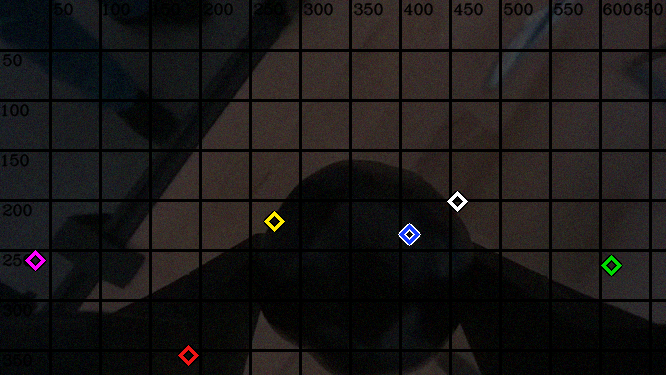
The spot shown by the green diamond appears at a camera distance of 0.298 m.
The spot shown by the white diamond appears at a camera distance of 0.281 m.
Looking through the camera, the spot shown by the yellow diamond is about 0.089 m away.
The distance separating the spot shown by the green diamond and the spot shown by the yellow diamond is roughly 0.343 m.
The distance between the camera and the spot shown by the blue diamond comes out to 0.076 m.
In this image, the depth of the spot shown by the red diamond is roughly 0.057 m.
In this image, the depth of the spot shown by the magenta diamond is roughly 0.981 m.
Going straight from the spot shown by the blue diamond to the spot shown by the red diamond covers 0.050 m.
